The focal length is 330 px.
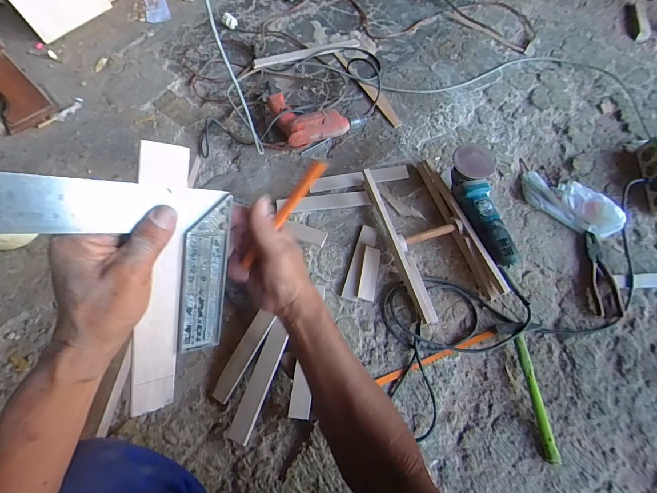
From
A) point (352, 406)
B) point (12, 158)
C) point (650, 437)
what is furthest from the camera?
point (12, 158)

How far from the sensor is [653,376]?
635 millimetres

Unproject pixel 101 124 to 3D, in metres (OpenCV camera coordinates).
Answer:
(-0.648, -0.349, 0.953)

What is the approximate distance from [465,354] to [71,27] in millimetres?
1561

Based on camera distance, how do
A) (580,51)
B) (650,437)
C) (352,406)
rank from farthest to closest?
1. (580,51)
2. (650,437)
3. (352,406)

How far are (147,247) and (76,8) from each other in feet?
4.459

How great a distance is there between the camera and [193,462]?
58.4 centimetres

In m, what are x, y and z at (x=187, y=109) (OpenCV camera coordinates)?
(-0.410, -0.397, 0.966)

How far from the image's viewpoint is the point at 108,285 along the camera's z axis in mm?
244

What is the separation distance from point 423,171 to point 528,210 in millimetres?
260

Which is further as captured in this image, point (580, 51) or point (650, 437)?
point (580, 51)

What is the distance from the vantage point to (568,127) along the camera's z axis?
890mm

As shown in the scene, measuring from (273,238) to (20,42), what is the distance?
4.699 feet

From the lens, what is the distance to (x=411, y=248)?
0.756 meters

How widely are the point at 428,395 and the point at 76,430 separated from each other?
54.8 cm

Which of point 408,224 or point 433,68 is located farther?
point 433,68

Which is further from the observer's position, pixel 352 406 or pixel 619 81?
pixel 619 81

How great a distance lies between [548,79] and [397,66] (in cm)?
43.5

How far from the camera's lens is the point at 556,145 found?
881 mm

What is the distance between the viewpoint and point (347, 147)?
2.892ft

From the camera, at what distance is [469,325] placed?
686 mm

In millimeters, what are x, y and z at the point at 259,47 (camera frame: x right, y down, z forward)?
(-216, -621, 1039)

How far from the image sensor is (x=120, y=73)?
3.417 ft
